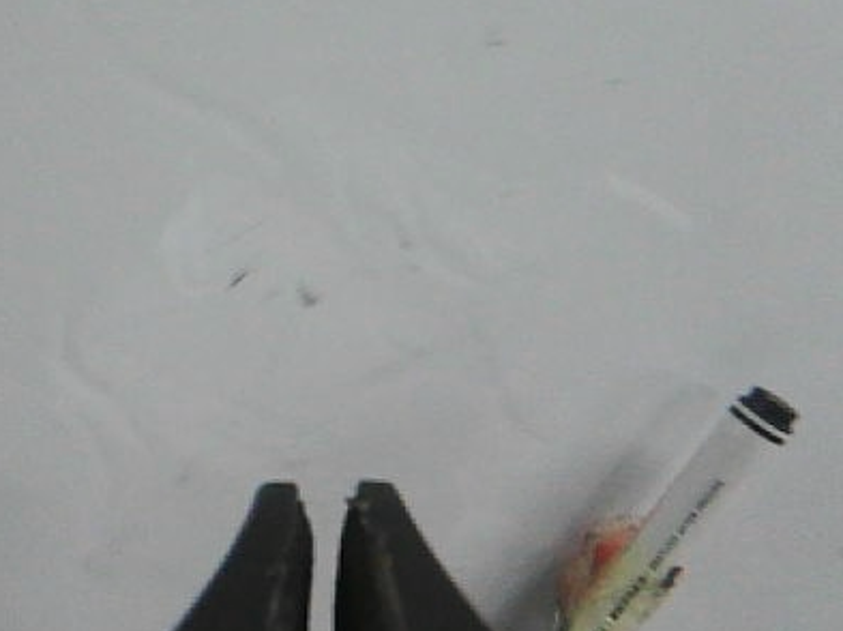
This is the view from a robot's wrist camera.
how far from the marker are the gripper tips right now
Measure in inches.
=> 7.4
